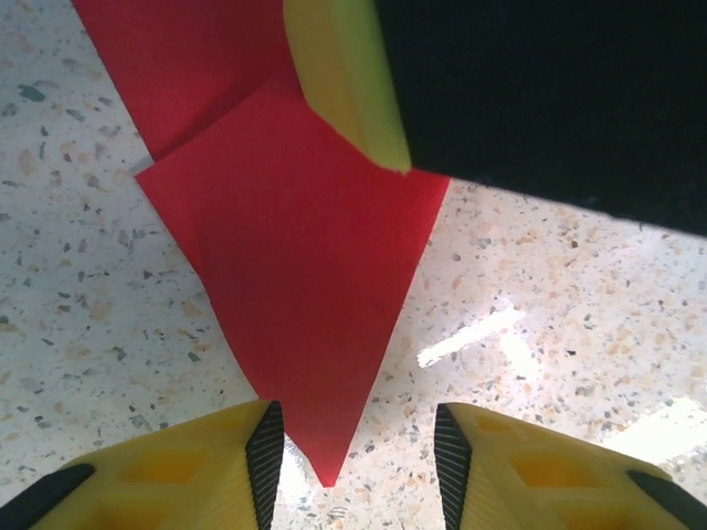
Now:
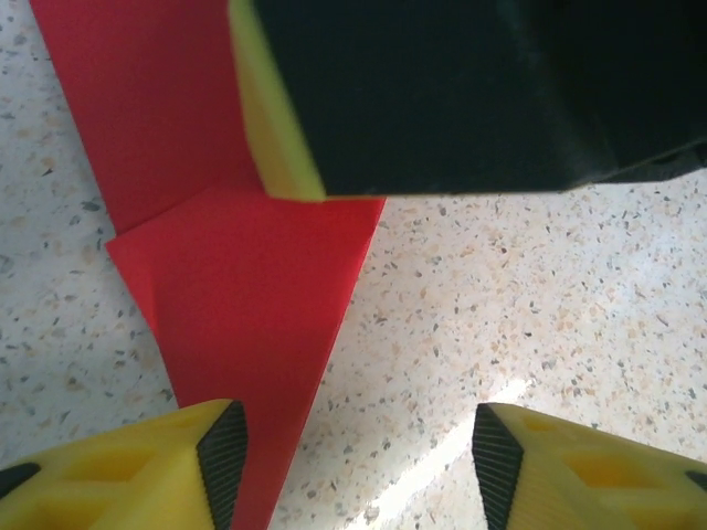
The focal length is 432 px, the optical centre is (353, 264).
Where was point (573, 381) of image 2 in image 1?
[607, 414]
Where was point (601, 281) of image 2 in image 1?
[684, 303]
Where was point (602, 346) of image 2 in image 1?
[656, 380]
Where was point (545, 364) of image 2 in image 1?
[579, 390]
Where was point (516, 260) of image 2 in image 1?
[586, 259]
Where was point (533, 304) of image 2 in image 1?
[589, 317]
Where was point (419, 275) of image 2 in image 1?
[457, 258]
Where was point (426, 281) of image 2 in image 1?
[465, 267]
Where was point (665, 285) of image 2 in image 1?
out of view
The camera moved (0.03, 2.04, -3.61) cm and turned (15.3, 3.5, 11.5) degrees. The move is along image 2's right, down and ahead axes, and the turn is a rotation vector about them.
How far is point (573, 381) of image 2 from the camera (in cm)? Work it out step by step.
Match in image 1: (607, 414)
Lens distortion: small
With the camera's turn undone = (607, 414) rotated by (-15.3, -3.5, -11.5) degrees = (639, 491)
Shift in y = 491 - 381 = 110 px
Pixels from centre = 491 - 264 = 227 px
Depth = (focal length * move down - pixels from centre * move ahead) / shift = (432 * 2.04 - 227 * (-3.61)) / 110 = (881.28 - (-819.47)) / 110 = 1700.75 / 110 = 15.5 cm
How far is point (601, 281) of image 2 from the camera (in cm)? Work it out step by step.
Match in image 1: (684, 303)
Lens distortion: small
With the camera's turn undone = (684, 303) rotated by (-15.3, -3.5, -11.5) degrees = (668, 354)
Shift in y = 354 - 281 = 73 px
Pixels from centre = 354 - 264 = 90 px
Depth = (focal length * move down - pixels from centre * move ahead) / shift = (432 * 2.04 - 90 * (-3.61)) / 73 = (881.28 - (-324.9)) / 73 = 1206.18 / 73 = 16.5 cm
